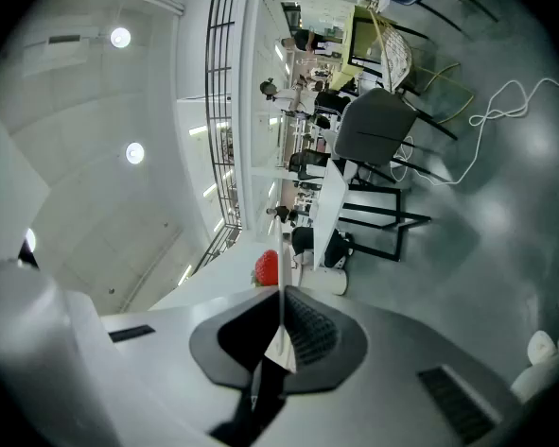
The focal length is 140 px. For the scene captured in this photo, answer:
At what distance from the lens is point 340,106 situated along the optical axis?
1.605 m

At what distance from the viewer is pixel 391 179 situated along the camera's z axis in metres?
1.237

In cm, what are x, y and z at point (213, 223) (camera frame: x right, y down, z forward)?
(-387.5, 1.9, 795.5)

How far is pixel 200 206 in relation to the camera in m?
6.617

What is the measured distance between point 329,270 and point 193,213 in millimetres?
6452

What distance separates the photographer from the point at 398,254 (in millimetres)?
1058

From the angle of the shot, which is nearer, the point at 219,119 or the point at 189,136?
the point at 219,119

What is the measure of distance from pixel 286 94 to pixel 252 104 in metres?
1.844

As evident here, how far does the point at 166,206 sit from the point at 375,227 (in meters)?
6.502

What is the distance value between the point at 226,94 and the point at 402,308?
5.352m

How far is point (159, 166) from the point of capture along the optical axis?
12.847 ft

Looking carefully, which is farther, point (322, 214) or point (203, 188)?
point (203, 188)

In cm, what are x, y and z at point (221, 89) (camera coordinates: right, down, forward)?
(-163.0, -371.8, 290.1)

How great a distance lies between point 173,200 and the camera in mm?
5073

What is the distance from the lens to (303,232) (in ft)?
7.054

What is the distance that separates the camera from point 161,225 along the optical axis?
15.299 feet

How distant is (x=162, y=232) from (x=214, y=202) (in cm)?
344.8

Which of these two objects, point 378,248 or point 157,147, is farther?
point 157,147

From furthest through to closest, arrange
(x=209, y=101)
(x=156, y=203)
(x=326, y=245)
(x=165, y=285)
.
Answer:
1. (x=165, y=285)
2. (x=156, y=203)
3. (x=209, y=101)
4. (x=326, y=245)

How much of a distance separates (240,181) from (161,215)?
348.7 centimetres

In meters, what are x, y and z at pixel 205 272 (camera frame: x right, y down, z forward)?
(-1.426, 0.960, 2.537)

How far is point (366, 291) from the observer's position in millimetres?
1443

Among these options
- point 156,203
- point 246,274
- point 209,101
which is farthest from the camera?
point 156,203
